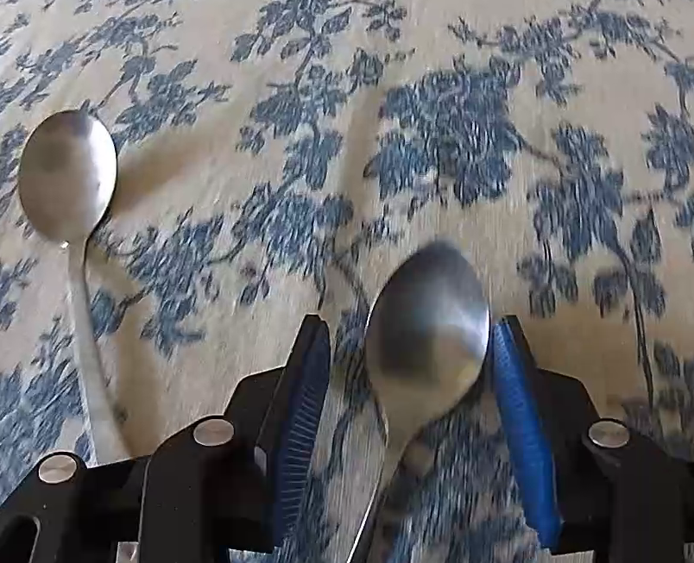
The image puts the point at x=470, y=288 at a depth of 5.0 in.
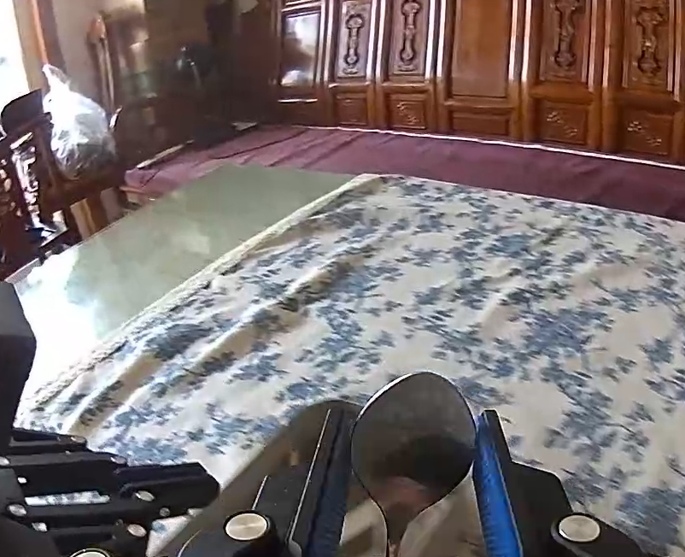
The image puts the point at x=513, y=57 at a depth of 49.9 in.
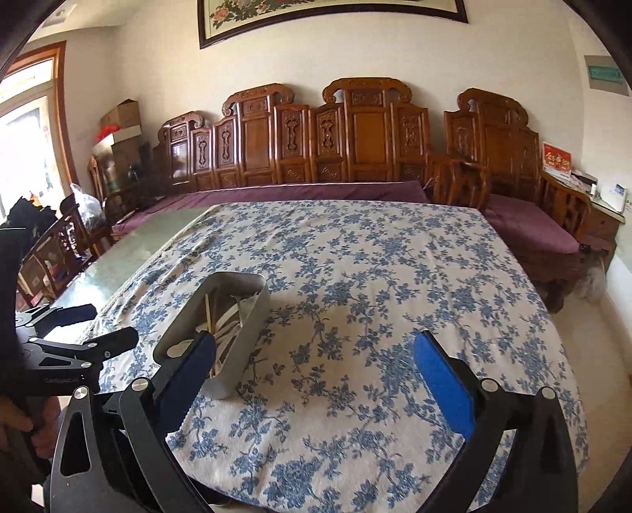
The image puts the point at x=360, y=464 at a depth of 7.6 in.
